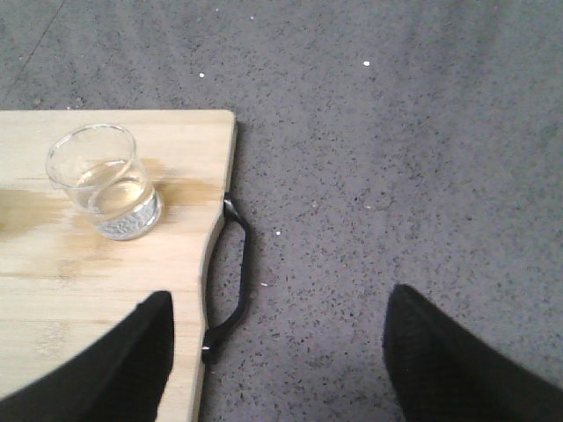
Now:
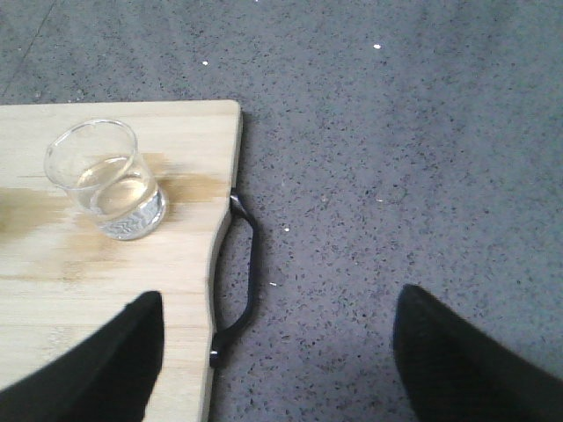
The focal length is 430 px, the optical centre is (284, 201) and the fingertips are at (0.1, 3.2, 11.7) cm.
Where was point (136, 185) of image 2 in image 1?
[133, 188]
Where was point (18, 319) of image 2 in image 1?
[13, 314]
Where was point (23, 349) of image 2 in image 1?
[18, 343]
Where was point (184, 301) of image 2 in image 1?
[177, 299]
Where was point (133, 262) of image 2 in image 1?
[128, 261]
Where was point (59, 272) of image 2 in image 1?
[55, 270]
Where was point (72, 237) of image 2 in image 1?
[69, 237]
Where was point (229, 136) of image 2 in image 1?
[223, 144]
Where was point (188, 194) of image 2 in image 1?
[183, 198]
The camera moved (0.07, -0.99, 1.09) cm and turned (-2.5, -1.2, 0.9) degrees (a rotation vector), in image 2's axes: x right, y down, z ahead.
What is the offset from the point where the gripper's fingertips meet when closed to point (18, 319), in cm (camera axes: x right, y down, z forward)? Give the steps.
In image 1: (13, 314)
Lens distortion: small
Corrected for the turn = (13, 314) rotated by (2.5, 1.2, -0.9) degrees = (30, 297)
Parallax in y = 297 - 319 = -22 px
Pixels from centre = 297 - 201 = 96 px
Depth = (focal length × move down - pixels from centre × move ahead) / parallax = (430 × (-0.99) - 96 × 1.09) / (-22) = (-425.7 - 104.64) / (-22) = -530.34 / (-22) = 24.1 cm
Right of the camera ≈ -14.8 cm
Down from the camera ≈ 6.5 cm
From the fingertips = (right, down, depth) - fingertips = (-14.8, 6.5, 24.1) - (0.1, 3.2, 11.7) = (-14.9, 3.3, 12.4) cm
Between the fingers? no
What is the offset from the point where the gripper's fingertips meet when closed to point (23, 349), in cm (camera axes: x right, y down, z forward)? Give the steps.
In image 1: (18, 343)
Lens distortion: small
Corrected for the turn = (18, 343) rotated by (2.5, 1.2, -0.9) degrees = (36, 325)
Parallax in y = 325 - 349 = -24 px
Pixels from centre = 325 - 201 = 124 px
Depth = (focal length × move down - pixels from centre × move ahead) / parallax = (430 × (-0.99) - 124 × 1.09) / (-24) = (-425.7 - 135.16) / (-24) = -560.86 / (-24) = 23.4 cm
Right of the camera = (x - centre x) × depth / focal length = (23 - 284) × 23.4 / 430 = -14.2 cm
Down from the camera = (y - centre y) × depth / focal length = (349 - 201) × 23.4 / 430 = 8.1 cm
From the fingertips = (right, down, depth) - fingertips = (-14.2, 8.1, 23.4) - (0.1, 3.2, 11.7) = (-14.3, 4.9, 11.7) cm
Between the fingers? no
